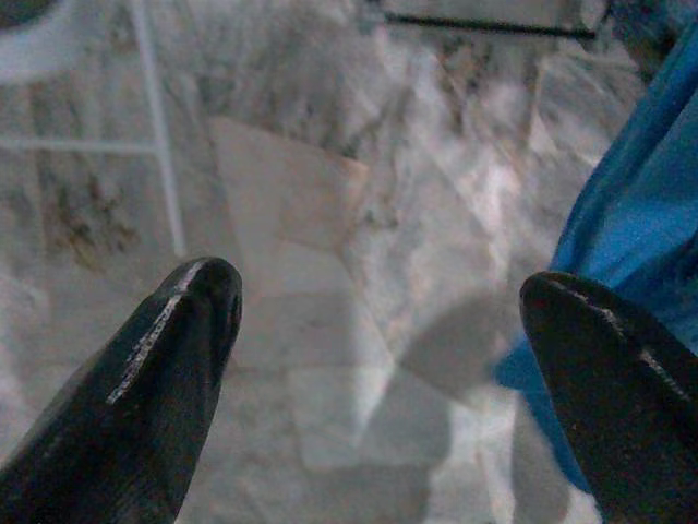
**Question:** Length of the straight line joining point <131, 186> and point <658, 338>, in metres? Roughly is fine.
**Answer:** Around 0.87 metres.

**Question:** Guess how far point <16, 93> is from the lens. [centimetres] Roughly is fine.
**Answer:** Somewhere near 84 centimetres.

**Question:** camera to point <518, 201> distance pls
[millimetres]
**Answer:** Around 885 millimetres.

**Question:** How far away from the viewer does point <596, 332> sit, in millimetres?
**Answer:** 74 millimetres from the camera.

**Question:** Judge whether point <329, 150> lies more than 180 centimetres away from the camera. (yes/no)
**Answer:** no

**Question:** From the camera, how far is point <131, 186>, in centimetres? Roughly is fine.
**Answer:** 79 centimetres, roughly.

